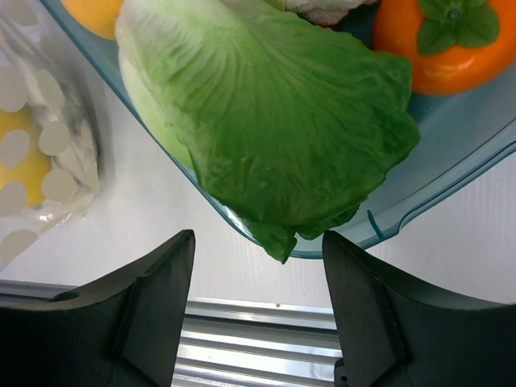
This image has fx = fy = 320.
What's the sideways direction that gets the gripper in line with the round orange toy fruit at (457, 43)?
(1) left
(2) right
(2)
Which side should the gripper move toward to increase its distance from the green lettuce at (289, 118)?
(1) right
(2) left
(2)
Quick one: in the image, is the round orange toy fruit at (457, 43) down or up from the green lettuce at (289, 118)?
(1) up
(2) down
(1)
